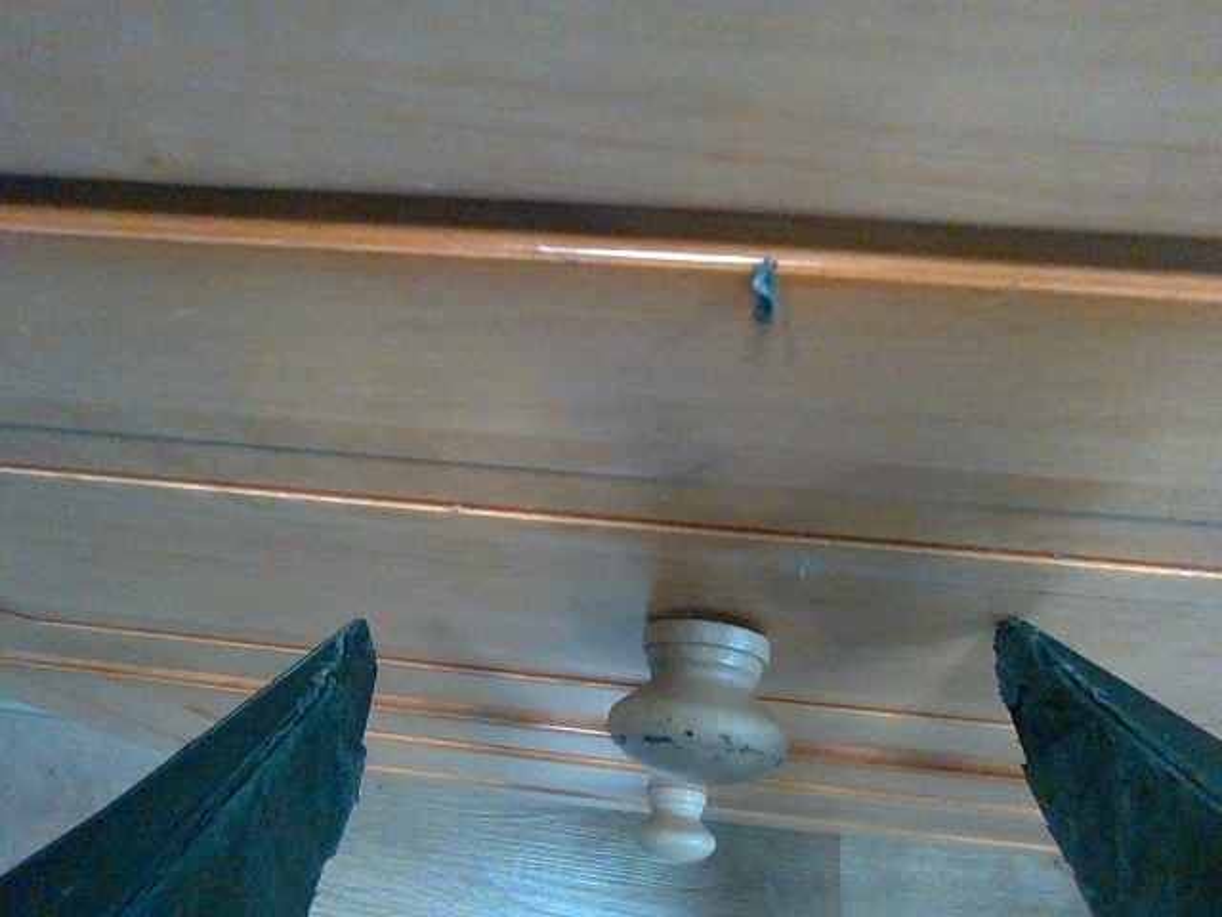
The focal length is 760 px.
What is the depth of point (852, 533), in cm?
7.9
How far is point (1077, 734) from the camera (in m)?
0.083
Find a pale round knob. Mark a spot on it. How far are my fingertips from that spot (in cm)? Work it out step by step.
Where the fingertips would meet: at (671, 639), depth ≈ 10.0 cm
Pale round knob: at (695, 711), depth ≈ 9.4 cm
Forward = object depth − fingertip depth = 9.4 − 10.0 = -0.6 cm
Right of the fingertips ≈ 0.3 cm
Down from the fingertips ≈ 0.8 cm
Straight-line distance = √(forward² + right² + down²) = √((-0.6)² + 0.3² + 0.8²) = 1.0 cm
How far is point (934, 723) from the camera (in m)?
0.133
